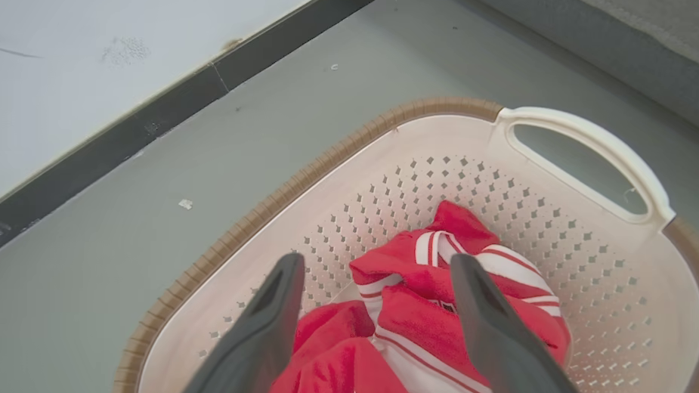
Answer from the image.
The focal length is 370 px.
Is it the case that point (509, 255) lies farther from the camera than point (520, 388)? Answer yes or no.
yes
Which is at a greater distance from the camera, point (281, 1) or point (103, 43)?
point (281, 1)
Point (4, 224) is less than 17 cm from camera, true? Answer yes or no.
no
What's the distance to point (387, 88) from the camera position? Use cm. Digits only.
45.7
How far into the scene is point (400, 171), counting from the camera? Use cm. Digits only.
26.9
